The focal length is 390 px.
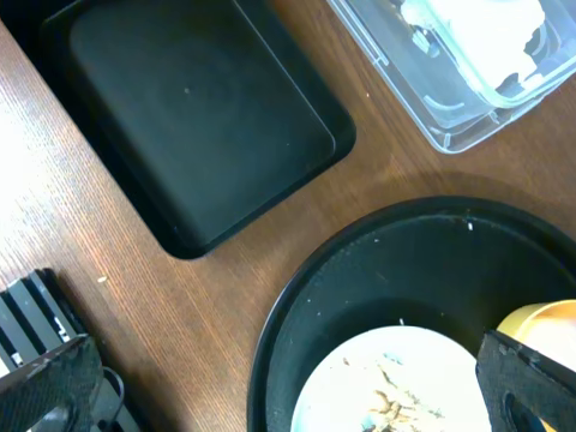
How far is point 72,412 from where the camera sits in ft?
0.276

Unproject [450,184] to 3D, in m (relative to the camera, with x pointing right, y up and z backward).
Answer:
(0.156, 0.030, -0.372)

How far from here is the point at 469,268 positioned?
36.5 cm

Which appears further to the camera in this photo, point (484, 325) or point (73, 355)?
point (484, 325)

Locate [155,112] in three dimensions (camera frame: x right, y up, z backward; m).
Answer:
(-0.120, 0.094, -0.356)

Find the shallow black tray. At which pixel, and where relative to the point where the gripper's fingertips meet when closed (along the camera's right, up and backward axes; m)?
(196, 120), offset (-0.084, 0.121, -0.262)

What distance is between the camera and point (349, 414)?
34.7cm

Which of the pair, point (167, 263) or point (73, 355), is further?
point (167, 263)

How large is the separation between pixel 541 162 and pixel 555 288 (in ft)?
0.405

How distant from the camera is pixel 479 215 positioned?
0.363 m

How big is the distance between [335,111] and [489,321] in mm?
245

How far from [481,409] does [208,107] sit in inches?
14.65

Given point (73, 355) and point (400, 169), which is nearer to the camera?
point (73, 355)

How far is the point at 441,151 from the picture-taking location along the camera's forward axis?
0.372 metres

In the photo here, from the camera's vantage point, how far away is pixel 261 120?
361 millimetres

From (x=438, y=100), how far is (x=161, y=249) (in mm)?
293

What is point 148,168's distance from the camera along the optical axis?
0.351 m

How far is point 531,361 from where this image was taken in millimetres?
75
